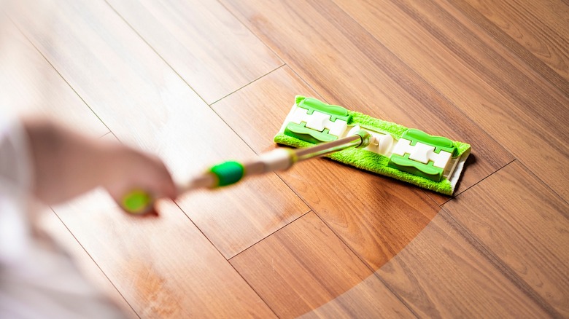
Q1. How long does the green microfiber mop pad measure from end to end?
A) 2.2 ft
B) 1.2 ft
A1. B

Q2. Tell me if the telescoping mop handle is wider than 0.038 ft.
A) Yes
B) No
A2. A

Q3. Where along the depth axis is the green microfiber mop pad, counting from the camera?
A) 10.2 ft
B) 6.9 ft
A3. B

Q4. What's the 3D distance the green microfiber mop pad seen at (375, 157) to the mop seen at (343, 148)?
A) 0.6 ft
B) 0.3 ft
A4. B

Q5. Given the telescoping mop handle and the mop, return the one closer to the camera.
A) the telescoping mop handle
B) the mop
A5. A

